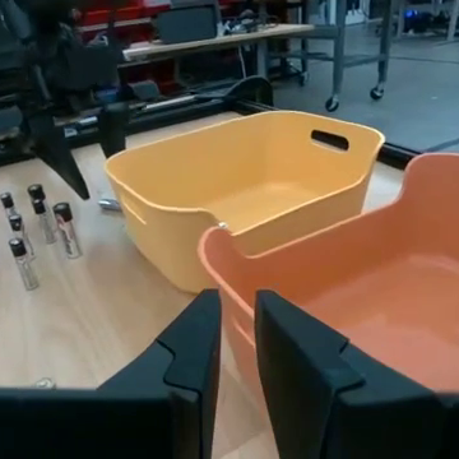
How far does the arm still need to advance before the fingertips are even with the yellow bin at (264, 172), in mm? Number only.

327

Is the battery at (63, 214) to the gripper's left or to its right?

left

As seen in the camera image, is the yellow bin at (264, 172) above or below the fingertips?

above

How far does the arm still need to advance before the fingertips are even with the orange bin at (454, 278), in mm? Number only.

155

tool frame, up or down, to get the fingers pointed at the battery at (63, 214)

down

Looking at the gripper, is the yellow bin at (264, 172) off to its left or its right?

right

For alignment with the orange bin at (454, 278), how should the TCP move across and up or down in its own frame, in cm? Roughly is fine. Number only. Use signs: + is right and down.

[+16, +7]

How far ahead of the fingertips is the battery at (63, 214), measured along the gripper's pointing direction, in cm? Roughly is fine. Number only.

23

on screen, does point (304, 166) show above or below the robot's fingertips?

above

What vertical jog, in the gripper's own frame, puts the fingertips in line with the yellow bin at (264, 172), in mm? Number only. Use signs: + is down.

+38

